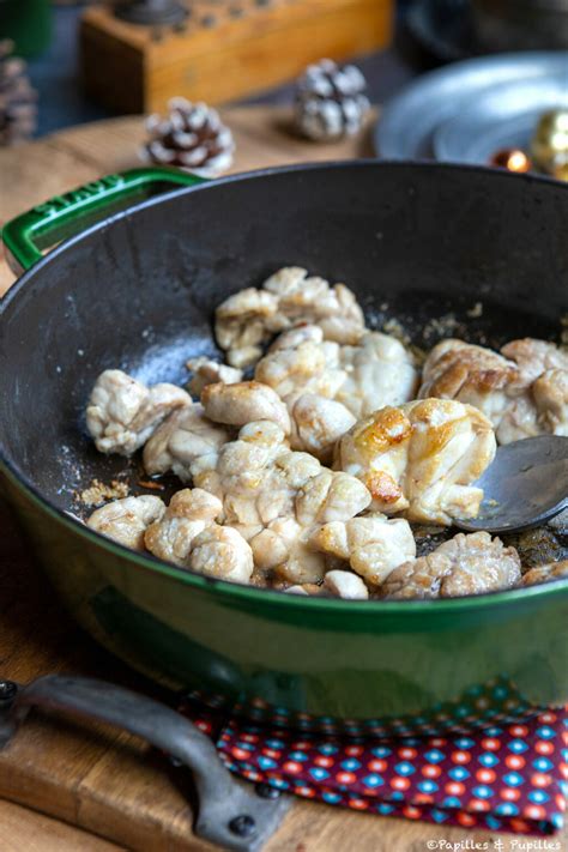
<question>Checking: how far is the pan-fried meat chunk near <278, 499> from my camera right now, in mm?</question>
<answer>About 669 mm.</answer>
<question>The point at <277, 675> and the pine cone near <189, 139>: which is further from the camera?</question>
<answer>The pine cone near <189, 139>.</answer>
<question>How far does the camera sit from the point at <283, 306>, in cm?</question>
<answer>About 78.9 cm.</answer>
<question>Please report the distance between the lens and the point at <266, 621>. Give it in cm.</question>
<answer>About 55.8 cm.</answer>
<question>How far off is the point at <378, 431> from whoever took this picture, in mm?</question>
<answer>About 680 mm.</answer>
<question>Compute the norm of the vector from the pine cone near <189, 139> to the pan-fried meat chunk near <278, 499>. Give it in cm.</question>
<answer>About 31.2 cm.</answer>
